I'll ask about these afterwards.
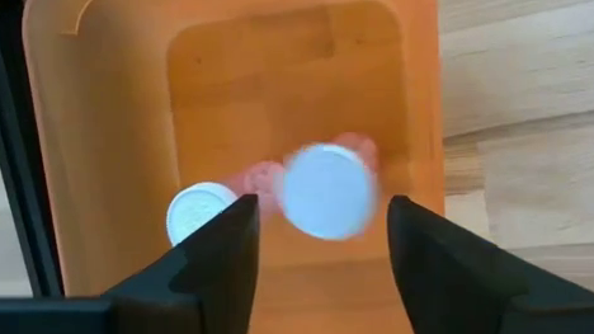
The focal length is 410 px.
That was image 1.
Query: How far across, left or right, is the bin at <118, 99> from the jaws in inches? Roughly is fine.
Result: left by 3
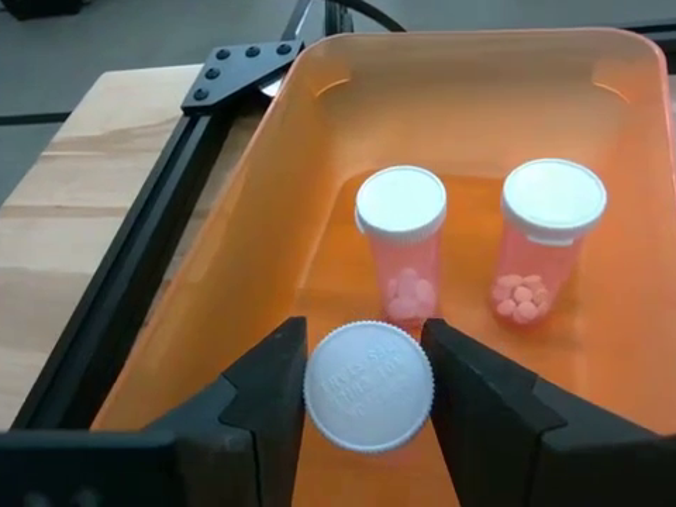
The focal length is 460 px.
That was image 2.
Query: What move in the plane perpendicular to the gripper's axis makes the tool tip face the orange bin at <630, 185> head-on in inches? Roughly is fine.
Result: right by 4; up by 1
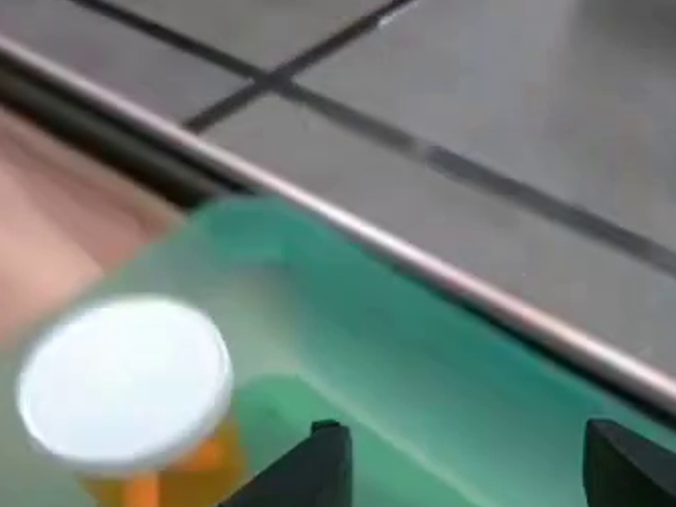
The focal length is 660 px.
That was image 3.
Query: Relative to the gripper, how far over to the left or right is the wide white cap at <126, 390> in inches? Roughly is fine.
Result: left by 3
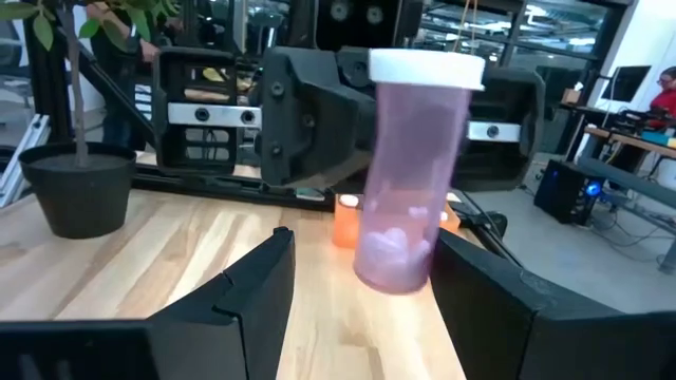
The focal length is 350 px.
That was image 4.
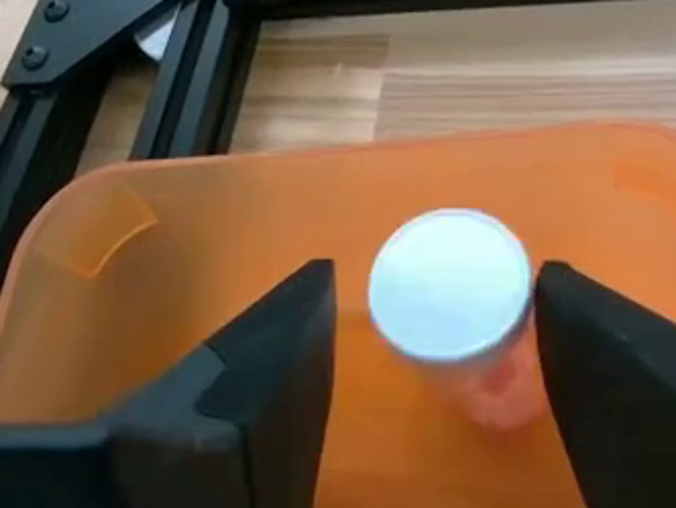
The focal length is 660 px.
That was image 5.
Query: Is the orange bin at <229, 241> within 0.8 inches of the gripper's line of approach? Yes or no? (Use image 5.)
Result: No
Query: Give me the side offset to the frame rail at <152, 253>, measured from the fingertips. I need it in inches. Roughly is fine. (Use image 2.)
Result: left by 4
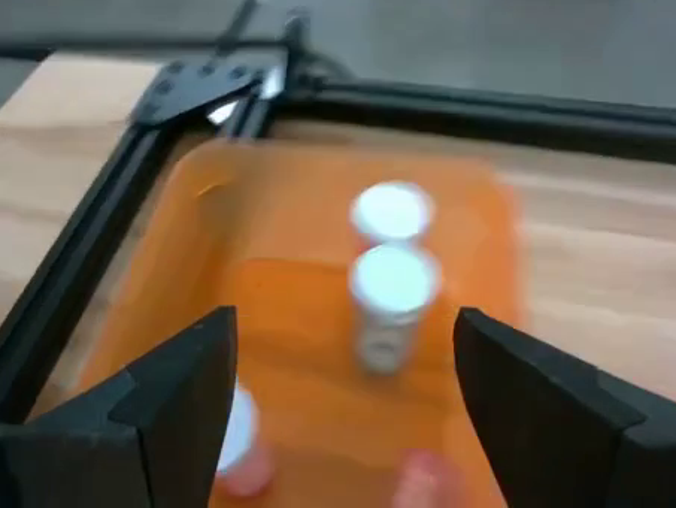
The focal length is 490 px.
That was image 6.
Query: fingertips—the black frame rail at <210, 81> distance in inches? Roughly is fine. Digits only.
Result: 9
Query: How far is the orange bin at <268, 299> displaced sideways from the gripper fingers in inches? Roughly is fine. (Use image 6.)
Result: left by 1
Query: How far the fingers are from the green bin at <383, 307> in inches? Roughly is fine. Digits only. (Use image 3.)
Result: 3
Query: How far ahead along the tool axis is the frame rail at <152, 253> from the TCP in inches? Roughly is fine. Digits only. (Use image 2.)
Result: 4
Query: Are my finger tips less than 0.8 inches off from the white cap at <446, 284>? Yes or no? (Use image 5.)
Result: Yes
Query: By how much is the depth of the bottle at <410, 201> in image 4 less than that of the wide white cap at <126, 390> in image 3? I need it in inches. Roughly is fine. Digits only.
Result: 2
